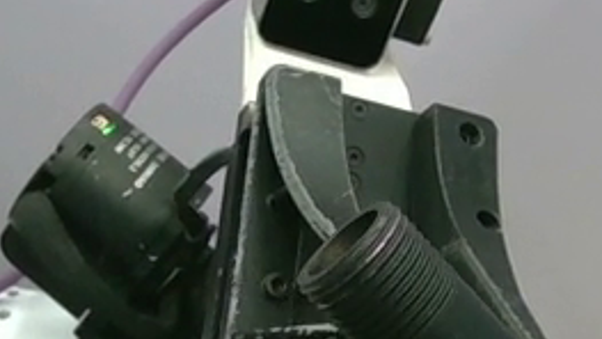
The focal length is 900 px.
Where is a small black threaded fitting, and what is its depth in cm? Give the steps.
Pixel: (381, 278)
Endpoints: (338, 323), (422, 239)
Size in the image = √((422 − 338)² + (323 − 239)²) = 119 px
Actual size ≈ 1.9 cm
Depth = focal length × actual size ÷ size in the image = 900 × 1.9 ÷ 119 = 14.4 cm
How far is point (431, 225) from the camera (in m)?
0.246
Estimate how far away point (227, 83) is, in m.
0.641
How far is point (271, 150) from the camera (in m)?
0.247
